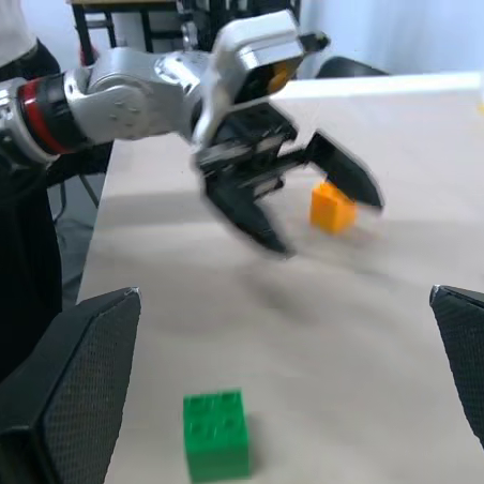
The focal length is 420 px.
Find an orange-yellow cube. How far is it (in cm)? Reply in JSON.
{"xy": [332, 207], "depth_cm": 36.9}
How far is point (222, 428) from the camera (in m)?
0.19
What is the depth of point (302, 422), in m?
0.23
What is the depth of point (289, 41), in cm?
23.6
